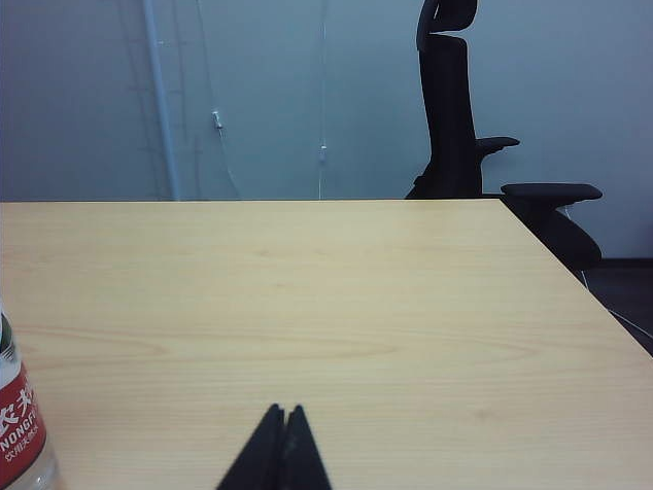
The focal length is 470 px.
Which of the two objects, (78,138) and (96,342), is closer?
(96,342)

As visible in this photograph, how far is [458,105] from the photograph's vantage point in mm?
1151

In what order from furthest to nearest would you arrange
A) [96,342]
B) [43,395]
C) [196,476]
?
[96,342] → [43,395] → [196,476]

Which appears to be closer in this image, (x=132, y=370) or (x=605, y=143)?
(x=132, y=370)

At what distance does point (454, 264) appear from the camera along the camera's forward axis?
1.710ft

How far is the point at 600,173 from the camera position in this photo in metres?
1.852

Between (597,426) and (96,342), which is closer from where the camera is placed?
(597,426)

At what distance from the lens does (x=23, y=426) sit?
0.788ft

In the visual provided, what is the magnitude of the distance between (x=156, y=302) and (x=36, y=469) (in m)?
0.219

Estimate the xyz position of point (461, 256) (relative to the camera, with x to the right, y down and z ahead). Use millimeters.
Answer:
(156, 14, 537)

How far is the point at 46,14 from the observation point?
5.455 ft

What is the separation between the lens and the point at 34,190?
6.310ft

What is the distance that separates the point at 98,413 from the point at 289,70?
5.216 feet

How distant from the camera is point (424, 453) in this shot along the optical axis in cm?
29.3

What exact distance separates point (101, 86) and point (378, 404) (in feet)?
5.949

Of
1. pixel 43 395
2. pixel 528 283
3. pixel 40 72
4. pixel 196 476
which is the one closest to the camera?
pixel 196 476

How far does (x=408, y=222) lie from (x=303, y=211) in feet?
0.500

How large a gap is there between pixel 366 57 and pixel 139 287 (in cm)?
145.6

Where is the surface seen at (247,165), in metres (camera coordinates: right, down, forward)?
(-0.312, -0.317, 1.859)

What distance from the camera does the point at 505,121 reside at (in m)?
1.772

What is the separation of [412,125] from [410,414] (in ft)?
5.207

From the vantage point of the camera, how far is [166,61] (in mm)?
1723

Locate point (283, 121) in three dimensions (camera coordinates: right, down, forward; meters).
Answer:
(-0.163, -0.471, 1.794)
